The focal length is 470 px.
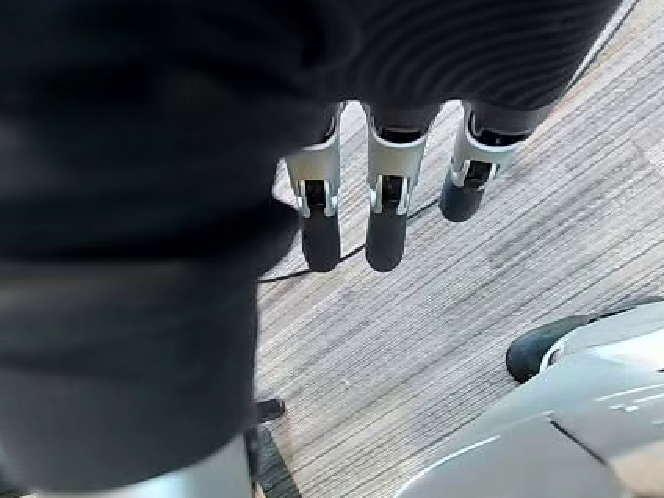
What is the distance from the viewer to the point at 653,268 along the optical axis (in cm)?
46.1

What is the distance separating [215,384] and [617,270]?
52.3 cm

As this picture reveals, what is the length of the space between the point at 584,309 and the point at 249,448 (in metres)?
0.506

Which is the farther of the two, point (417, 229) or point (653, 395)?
point (417, 229)

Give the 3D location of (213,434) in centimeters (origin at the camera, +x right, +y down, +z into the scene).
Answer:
(-1.6, 2.5, 6.2)

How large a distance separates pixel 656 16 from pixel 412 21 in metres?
0.577

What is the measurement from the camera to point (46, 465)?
5.6cm

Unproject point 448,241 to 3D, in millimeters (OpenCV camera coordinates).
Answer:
(144, -8, 571)

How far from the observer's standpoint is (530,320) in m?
0.514

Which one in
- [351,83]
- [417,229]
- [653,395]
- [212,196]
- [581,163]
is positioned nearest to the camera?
[212,196]

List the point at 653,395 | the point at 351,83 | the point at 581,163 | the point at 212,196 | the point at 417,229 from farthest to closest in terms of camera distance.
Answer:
1. the point at 417,229
2. the point at 581,163
3. the point at 653,395
4. the point at 351,83
5. the point at 212,196

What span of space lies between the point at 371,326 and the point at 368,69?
1.804 ft

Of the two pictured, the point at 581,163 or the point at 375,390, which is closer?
the point at 581,163

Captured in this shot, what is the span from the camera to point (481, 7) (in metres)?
0.066

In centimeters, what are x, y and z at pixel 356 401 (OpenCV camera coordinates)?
(3.2, 20.2, 60.6)

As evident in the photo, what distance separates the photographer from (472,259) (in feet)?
1.818

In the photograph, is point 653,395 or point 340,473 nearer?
point 653,395

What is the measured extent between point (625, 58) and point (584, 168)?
12.3 centimetres

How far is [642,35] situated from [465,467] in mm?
561

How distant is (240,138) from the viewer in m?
0.052

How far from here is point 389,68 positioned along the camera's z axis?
0.251 ft

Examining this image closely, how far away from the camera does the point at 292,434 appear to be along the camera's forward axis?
2.126 ft

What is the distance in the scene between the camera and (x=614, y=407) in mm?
109
